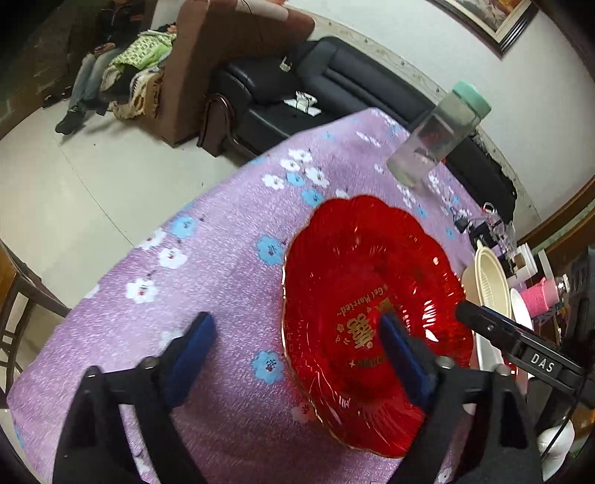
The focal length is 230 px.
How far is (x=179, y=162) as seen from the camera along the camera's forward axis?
3.558 feet

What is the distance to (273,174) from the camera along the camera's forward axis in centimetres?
20.7

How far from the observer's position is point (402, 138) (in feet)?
1.529

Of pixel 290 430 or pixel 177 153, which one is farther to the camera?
pixel 177 153

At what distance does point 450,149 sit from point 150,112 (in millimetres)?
1391

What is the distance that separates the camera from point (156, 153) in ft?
3.422

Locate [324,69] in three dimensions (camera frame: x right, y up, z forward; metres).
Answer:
(0.168, 1.118, 1.079)

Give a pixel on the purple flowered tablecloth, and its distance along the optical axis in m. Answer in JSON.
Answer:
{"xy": [223, 231], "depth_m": 0.158}

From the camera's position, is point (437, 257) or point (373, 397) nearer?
point (373, 397)

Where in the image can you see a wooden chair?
(15, 298)

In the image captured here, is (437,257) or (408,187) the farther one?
(408,187)

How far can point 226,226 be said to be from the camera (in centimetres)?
16.1

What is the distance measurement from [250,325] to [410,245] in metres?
0.161

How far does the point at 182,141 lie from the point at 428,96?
1641 mm

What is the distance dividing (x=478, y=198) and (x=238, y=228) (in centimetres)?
162.3

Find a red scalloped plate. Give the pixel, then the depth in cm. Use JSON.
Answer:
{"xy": [372, 283], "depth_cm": 19.5}

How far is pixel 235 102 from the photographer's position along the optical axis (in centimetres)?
92.5

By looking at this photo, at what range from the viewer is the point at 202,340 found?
0.309ft

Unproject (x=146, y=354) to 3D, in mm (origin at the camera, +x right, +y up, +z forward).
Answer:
(-85, -58, 98)

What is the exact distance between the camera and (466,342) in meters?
0.158
